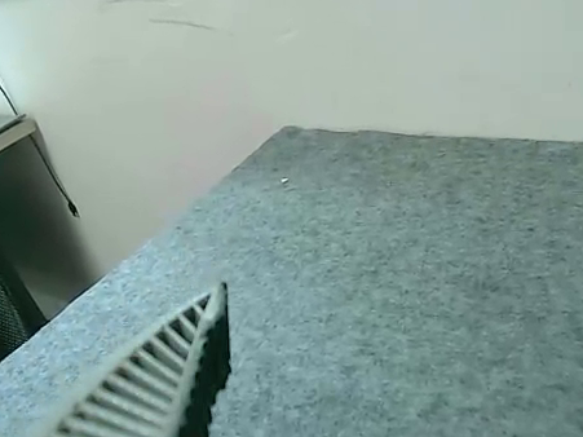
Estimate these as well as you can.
When you look at this picture and think about how far things are from the camera, which would you say is nearer, the surface at (7, 287) or the surface at (431, 40)?
surface at (431, 40)
Quick one: depth of the surface at (562, 203)? Give it in millimetres.
426
closer one? the surface at (226, 5) / the surface at (356, 203)
surface at (356, 203)
Tell me if the surface at (579, 409) is nearer to the camera than 600 millimetres. (Y/N)
Y
How far is the surface at (431, 40) away from the surface at (356, 203)? Give it in millimetres.
161
